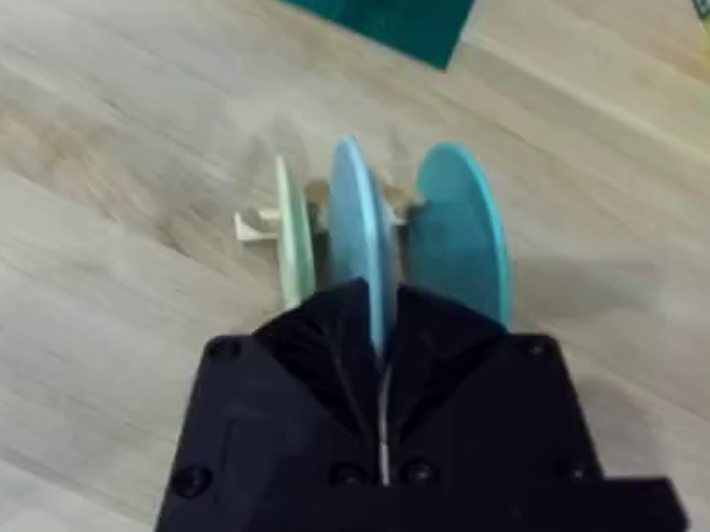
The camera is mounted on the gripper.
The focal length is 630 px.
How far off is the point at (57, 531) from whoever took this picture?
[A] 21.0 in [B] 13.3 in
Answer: B
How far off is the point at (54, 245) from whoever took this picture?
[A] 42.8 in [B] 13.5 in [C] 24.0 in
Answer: B
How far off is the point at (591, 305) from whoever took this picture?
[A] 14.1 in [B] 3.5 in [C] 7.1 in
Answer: A
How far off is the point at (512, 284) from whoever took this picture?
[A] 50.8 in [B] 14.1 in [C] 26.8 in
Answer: B
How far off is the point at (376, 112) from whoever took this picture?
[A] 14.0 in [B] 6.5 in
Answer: A
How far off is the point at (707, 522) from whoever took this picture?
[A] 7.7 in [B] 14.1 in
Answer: B
